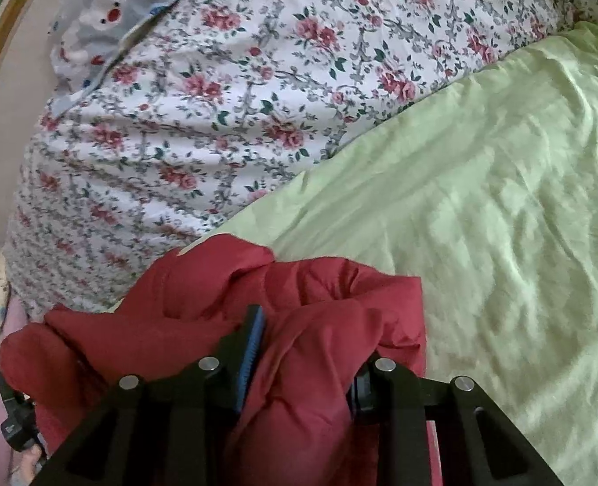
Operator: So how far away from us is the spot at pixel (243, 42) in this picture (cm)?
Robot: 24.0
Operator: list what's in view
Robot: A puffy garment held by a black gripper, a plain bed sheet, floral fabric, and part of another gripper held by a hand at the left edge.
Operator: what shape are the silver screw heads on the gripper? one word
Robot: Round
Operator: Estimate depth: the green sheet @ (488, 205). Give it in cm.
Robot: 17.4
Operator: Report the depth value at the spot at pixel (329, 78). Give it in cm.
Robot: 26.5
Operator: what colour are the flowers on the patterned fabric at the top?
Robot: pinkish red
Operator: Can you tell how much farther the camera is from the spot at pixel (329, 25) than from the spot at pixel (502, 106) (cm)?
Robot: 3.7
